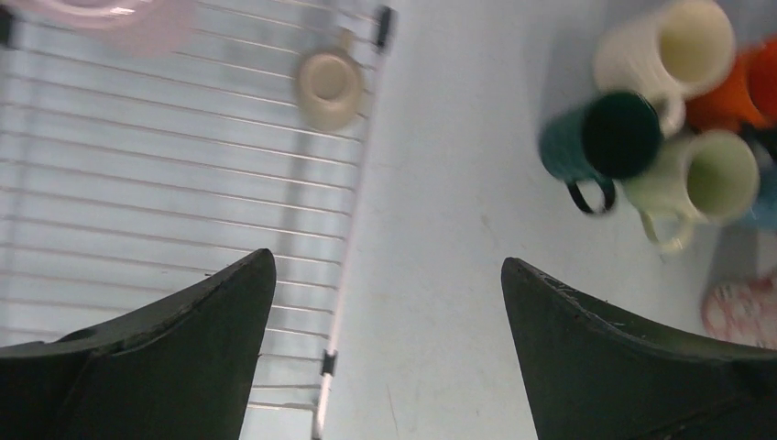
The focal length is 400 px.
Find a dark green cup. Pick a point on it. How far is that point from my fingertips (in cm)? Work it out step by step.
Where the fingertips would meet: pixel (386, 268), depth ≈ 14.9 cm
Dark green cup: pixel (600, 141), depth ≈ 45.5 cm
Ahead = object depth − fingertip depth = 45.5 − 14.9 = 30.6 cm
Right of the fingertips ≈ 24.5 cm
Down from the fingertips ≈ -11.0 cm
Distance = √(ahead² + right² + down²) = √(30.6² + 24.5² + (-11.0)²) = 40.7 cm
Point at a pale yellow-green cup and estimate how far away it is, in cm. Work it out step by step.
Location: (697, 187)
Edge pixels: (670, 141), (715, 223)
Size in pixels = √((715 − 670)² + (223 − 141)²) = 94 px
Real size ≈ 9.4 cm
Depth = focal length × real size ÷ size in pixels = 400 × 9.4 ÷ 94 = 40.0 cm
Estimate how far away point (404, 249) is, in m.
0.430
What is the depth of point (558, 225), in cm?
45.8
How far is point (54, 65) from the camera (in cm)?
37.0
